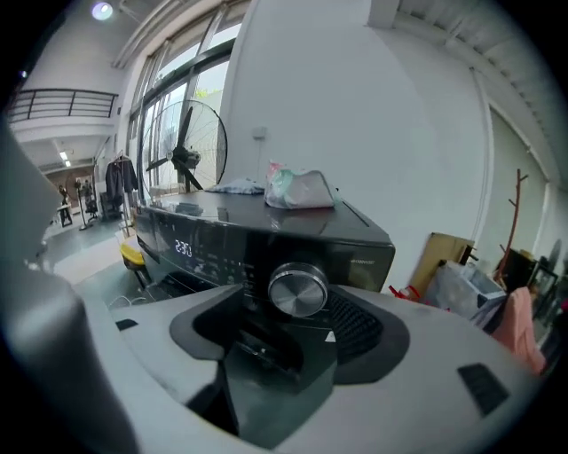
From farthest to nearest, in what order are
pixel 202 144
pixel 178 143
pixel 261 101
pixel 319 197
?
pixel 202 144 > pixel 261 101 > pixel 178 143 > pixel 319 197

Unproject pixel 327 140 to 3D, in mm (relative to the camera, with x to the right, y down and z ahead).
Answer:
(268, -532, 761)

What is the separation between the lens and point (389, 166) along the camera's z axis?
0.695m

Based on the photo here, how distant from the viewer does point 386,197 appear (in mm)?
758

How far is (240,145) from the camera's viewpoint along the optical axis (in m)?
0.918

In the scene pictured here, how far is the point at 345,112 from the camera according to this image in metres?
0.666

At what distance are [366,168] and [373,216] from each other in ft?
1.080

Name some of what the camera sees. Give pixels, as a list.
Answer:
- silver dial [297, 290]
- dark control panel [213, 252]

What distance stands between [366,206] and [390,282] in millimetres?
719

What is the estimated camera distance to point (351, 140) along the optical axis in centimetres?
71.8

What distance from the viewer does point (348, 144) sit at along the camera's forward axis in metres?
0.731

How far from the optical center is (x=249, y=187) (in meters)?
0.481

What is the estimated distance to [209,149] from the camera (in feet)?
3.098

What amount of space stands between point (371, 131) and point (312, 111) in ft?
1.312

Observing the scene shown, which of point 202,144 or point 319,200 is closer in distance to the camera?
point 319,200

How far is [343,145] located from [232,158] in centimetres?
82.6

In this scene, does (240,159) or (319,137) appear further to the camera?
(240,159)

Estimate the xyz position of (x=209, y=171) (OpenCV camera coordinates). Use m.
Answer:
(-0.645, -0.441, 1.016)
